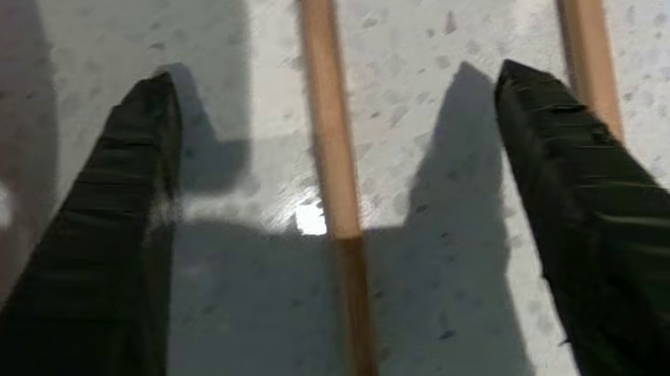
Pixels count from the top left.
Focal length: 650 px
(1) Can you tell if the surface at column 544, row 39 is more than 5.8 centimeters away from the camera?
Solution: yes
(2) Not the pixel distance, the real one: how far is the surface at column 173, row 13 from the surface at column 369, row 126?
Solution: around 4.7 centimeters
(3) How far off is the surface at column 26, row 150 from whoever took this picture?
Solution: around 12.8 centimeters
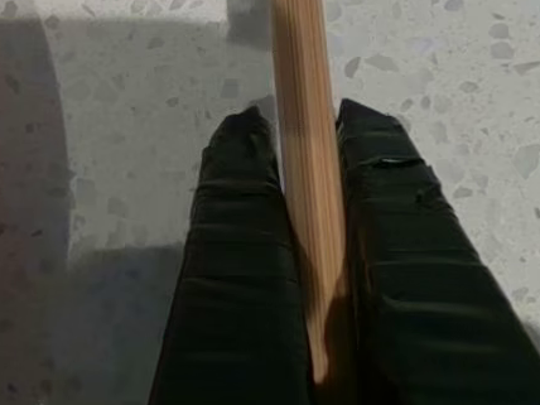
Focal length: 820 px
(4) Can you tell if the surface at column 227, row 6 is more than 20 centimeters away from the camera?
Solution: no
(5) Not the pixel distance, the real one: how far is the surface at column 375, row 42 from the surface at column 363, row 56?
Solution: around 0.3 centimeters
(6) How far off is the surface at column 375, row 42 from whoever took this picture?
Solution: around 14.3 centimeters
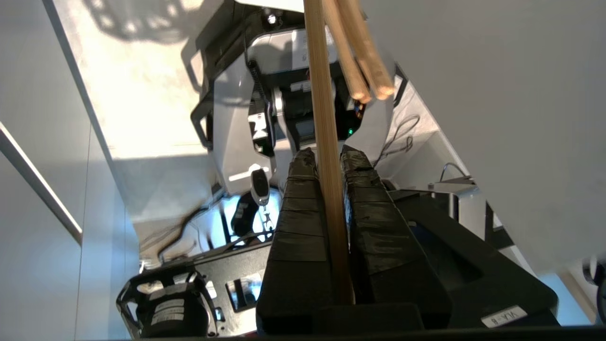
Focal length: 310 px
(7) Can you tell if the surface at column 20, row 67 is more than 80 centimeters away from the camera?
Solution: no
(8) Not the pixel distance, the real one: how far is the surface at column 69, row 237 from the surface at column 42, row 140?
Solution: around 18.2 centimeters
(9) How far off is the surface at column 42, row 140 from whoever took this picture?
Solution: around 49.8 centimeters
